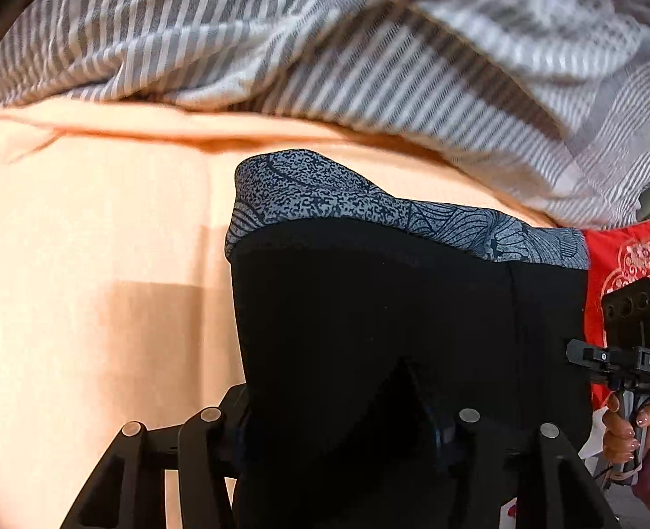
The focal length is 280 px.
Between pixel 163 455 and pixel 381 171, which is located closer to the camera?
pixel 163 455

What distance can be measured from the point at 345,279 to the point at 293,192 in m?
0.048

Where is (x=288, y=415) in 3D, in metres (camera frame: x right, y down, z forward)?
(-0.013, 0.052, 0.087)

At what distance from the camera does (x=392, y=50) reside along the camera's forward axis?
16.7 centimetres

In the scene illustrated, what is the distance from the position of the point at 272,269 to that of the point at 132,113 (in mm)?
183

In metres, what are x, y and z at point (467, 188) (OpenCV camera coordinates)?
(0.167, -0.093, 0.294)

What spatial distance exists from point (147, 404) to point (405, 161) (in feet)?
1.008

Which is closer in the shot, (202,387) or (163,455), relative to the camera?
(163,455)

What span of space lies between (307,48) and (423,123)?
119 millimetres

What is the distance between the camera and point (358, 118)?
216mm

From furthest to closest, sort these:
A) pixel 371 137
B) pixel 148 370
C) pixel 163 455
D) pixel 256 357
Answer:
pixel 371 137
pixel 148 370
pixel 256 357
pixel 163 455

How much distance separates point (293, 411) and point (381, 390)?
3.3cm

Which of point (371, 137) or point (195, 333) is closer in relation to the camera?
point (195, 333)

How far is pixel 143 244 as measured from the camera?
16.5 cm

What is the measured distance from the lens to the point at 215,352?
178 millimetres

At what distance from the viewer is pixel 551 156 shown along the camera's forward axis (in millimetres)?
233

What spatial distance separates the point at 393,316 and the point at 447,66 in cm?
20.8

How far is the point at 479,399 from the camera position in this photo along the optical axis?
107mm

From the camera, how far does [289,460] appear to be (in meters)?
0.080

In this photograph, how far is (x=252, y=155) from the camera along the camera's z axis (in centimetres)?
22.4

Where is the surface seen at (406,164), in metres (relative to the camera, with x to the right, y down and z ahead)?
(0.080, -0.102, 0.263)

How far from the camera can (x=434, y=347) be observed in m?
0.114

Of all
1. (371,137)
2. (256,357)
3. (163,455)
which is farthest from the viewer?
(371,137)
